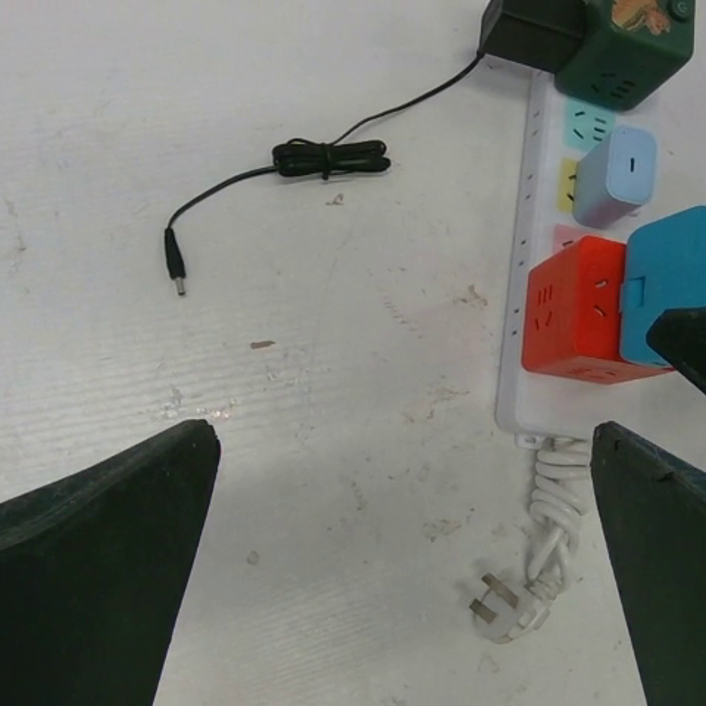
(1) Sorting the red adapter and the plug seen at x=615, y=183 by pixel row counted from the top, largest first, which ends up first in the list: the red adapter or the plug?
Solution: the red adapter
(2) Which border of the image, left or right, is nearer to the plug?
Solution: right
